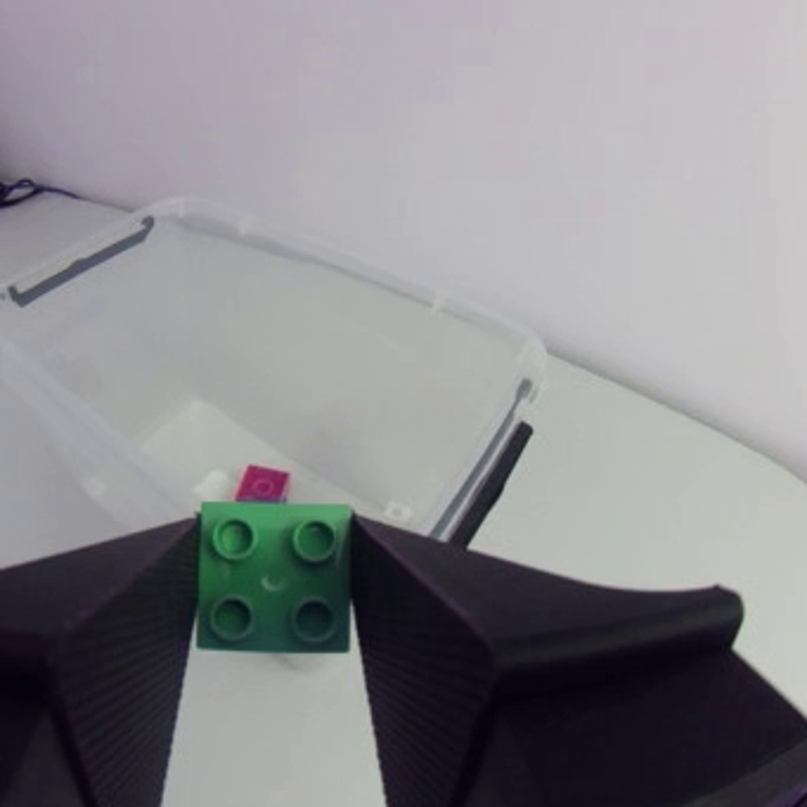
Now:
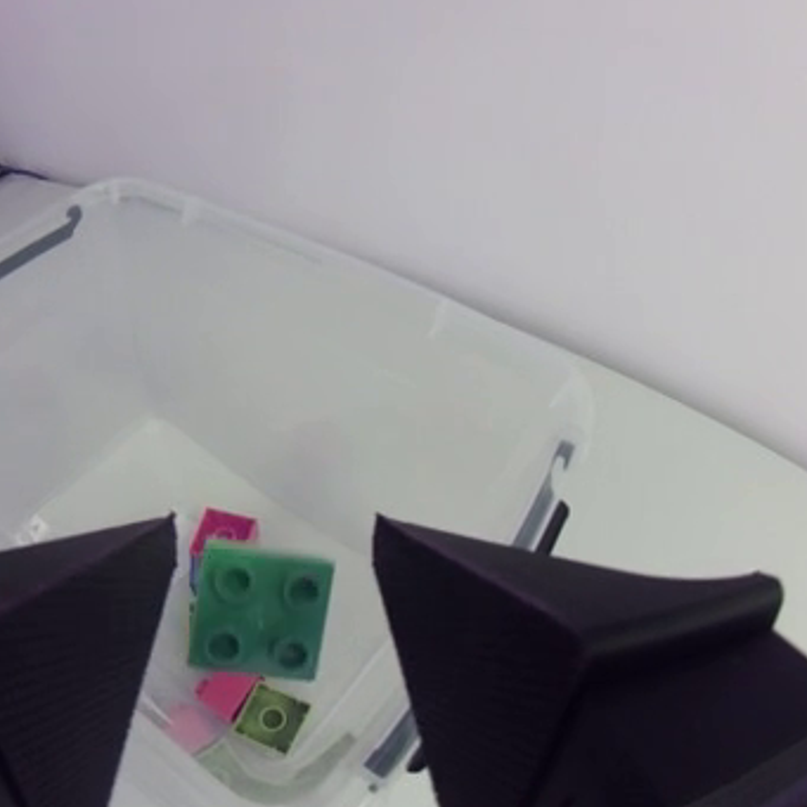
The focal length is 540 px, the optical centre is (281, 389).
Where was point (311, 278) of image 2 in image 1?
[339, 276]
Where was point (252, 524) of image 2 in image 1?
[286, 477]
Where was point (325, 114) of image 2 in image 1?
[340, 150]
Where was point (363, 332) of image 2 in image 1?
[378, 317]
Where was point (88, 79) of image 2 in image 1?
[128, 108]
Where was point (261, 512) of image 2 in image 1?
[291, 468]
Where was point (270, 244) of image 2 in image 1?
[309, 251]
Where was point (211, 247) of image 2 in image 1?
[260, 253]
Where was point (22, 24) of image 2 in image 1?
[66, 54]
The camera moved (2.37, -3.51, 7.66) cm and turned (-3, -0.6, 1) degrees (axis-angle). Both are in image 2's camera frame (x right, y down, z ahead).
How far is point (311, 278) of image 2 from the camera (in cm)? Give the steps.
Same point in image 1: (339, 276)
Lens distortion: small
Without the rotation = (339, 276) rotated by (3, 0.6, -1) degrees = (343, 245)
Parallax in y = 245 − 278 = -33 px
Pixels from centre = 245 − 389 = -144 px
Depth = (focal length × move down − pixels from centre × move ahead) ÷ parallax = (540 × (-3.51) − (-144) × 7.66) ÷ (-33) = (-1895.4 − (-1103.04)) ÷ (-33) = -792.36 ÷ (-33) = 24.0 cm
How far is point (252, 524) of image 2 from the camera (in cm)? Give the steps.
Same point in image 1: (286, 477)
Lens distortion: small
Without the rotation = (286, 477) rotated by (3, 0.6, -1) degrees = (293, 448)
Parallax in y = 448 − 524 = -76 px
Pixels from centre = 448 − 389 = 59 px
Depth = (focal length × move down − pixels from centre × move ahead) ÷ parallax = (540 × (-3.51) − 59 × 7.66) ÷ (-76) = (-1895.4 − 451.94) ÷ (-76) = -2347.34 ÷ (-76) = 30.9 cm
